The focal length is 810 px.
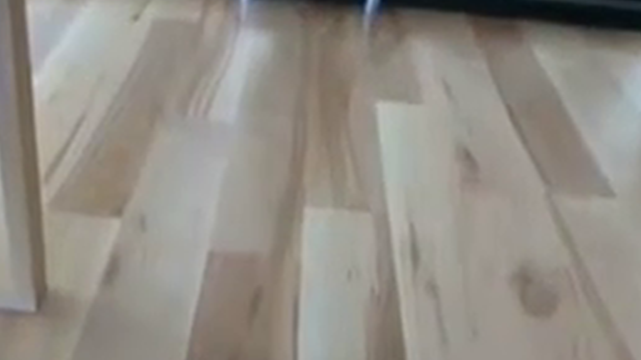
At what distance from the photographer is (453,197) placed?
44.6 centimetres

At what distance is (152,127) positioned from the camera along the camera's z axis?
0.475m

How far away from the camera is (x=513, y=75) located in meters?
0.618

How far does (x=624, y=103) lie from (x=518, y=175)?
159 mm

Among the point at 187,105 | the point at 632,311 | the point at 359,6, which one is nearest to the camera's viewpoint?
the point at 632,311

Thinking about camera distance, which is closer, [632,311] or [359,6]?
[632,311]

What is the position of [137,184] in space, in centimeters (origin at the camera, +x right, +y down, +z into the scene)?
(-9.5, 0.3, 41.6)

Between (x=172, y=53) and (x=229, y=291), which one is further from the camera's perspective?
(x=172, y=53)

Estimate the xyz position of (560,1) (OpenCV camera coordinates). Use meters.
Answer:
(0.204, -0.151, 0.735)

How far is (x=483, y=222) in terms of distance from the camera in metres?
0.428

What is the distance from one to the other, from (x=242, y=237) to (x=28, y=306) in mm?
109

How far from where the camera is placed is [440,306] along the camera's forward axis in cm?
35.8

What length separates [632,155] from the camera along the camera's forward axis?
0.520 meters

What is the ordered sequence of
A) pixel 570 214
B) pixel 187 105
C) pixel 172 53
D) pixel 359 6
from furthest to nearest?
pixel 359 6 > pixel 172 53 > pixel 187 105 > pixel 570 214

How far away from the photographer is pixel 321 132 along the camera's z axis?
0.495 metres

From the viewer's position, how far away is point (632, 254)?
0.417 m

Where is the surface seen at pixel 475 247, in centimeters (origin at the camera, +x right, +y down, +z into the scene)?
(7.6, 3.4, 40.5)

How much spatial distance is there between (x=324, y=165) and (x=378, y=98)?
110 mm

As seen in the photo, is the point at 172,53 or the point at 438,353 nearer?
the point at 438,353

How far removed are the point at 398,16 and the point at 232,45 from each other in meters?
0.167

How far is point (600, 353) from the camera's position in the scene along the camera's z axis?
0.344m

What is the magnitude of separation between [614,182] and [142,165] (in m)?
0.270

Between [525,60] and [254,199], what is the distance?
1.029ft
